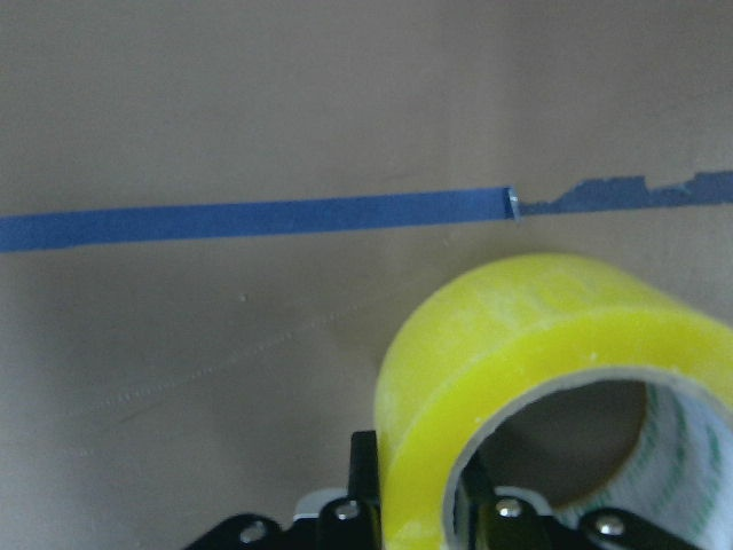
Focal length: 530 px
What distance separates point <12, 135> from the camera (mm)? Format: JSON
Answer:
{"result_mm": 147}
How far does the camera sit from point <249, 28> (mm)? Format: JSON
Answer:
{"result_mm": 143}
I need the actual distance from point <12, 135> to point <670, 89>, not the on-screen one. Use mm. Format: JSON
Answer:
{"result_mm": 189}
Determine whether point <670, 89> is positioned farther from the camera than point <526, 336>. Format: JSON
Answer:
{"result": true}
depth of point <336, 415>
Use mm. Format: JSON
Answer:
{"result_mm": 177}
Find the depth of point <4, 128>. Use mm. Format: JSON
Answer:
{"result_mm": 146}
